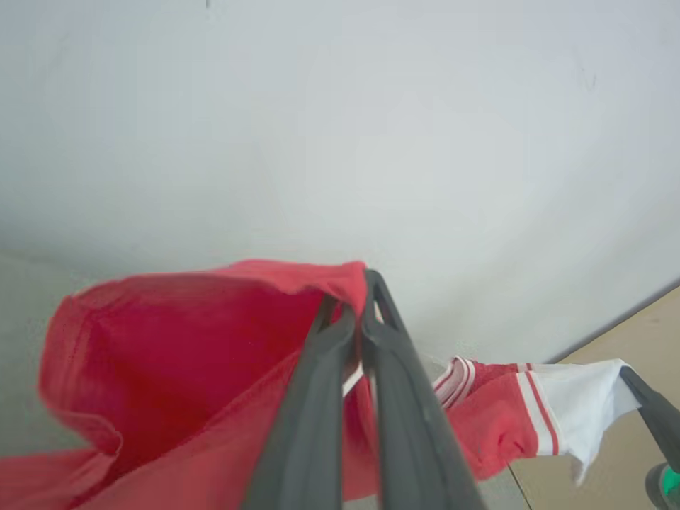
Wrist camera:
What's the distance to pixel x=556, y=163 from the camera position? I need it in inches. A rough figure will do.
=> 23
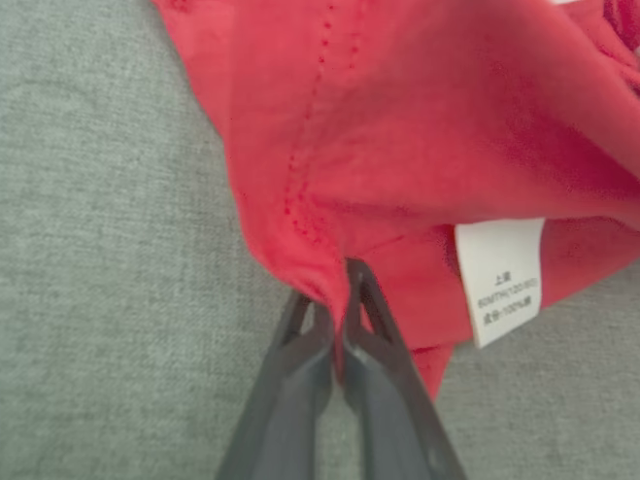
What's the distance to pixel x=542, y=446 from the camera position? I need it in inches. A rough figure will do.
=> 5
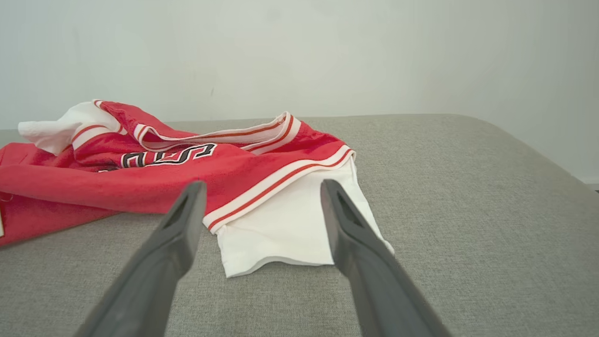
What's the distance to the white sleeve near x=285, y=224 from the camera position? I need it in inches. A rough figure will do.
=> 10
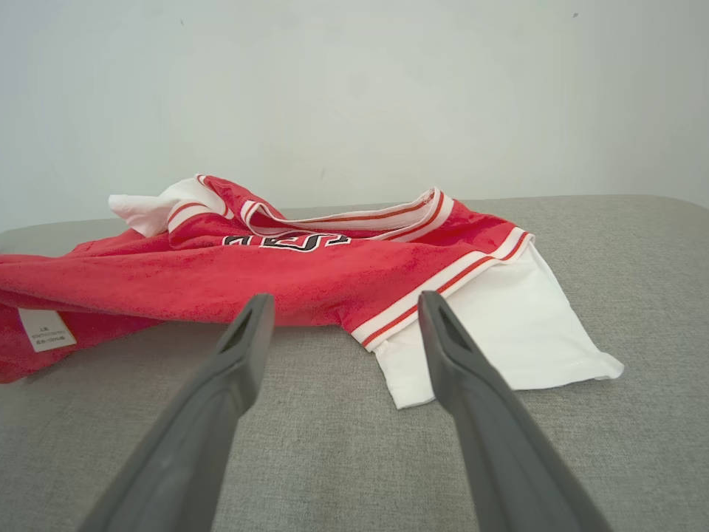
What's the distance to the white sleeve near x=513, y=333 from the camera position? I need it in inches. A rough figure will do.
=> 9
